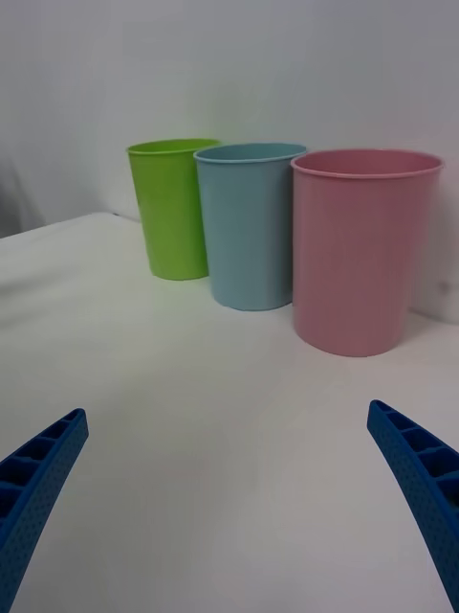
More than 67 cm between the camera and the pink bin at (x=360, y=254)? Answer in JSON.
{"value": false}

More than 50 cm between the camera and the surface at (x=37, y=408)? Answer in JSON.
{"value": false}

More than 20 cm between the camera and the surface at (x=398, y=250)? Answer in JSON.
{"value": true}

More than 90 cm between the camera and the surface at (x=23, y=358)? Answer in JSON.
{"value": false}

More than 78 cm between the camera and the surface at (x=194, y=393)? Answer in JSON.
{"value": false}

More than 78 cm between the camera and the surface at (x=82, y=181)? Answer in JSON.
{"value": true}

